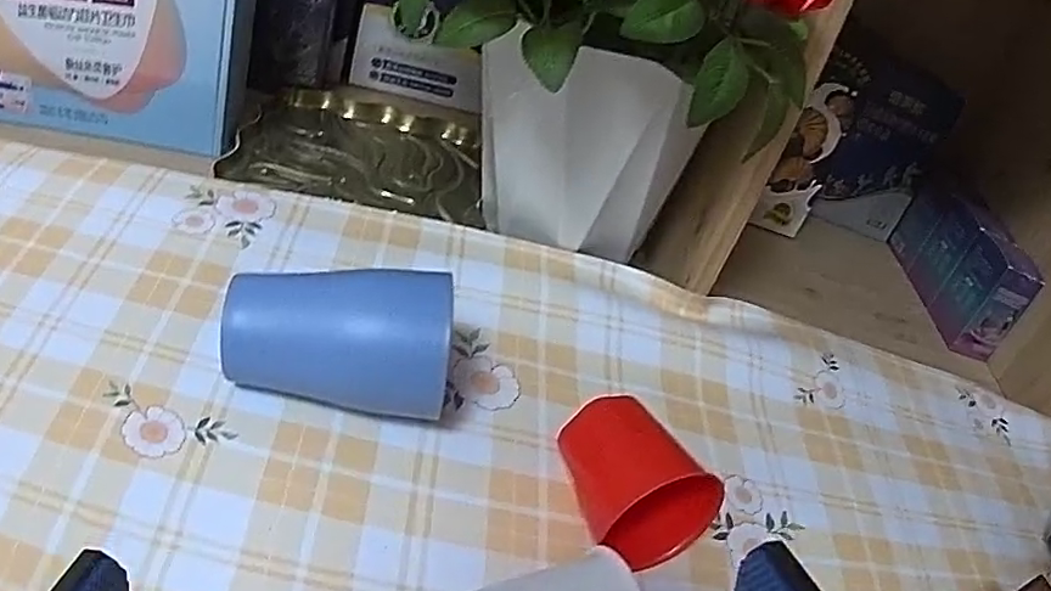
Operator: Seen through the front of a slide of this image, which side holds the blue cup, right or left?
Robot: left
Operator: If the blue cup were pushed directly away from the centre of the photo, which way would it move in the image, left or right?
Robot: left
